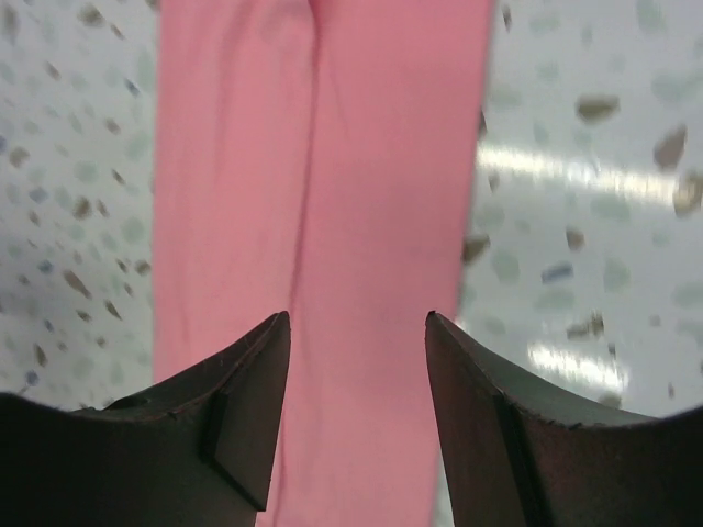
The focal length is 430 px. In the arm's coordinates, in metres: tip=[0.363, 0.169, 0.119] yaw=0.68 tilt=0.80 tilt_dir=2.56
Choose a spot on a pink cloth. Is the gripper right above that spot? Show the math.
Pink cloth: at (319, 121)
Where the gripper would land: (415, 278)
Error right in the image ≈ -0.059 m
Error up in the image ≈ 0.093 m
Image right, in the arm's axes = (cos(yaw), sin(yaw)) = (cos(0.68), sin(0.68)) = (0.778, 0.629)
Image up, in the arm's axes = (-sin(yaw), cos(yaw)) = (-0.629, 0.778)
Move = error right × image right + error up × image up = -0.059 × (0.778, 0.629) + 0.093 × (-0.629, 0.778) = (-0.104, 0.035) m
Goal = tip + move = (0.363, 0.169) + (-0.104, 0.035) = (0.259, 0.204) m
Length of the move = √((-0.104)² + 0.035²) = 0.110 m
Lined up (within 0.02 m)? 0.110 ≥ 0.02, so no
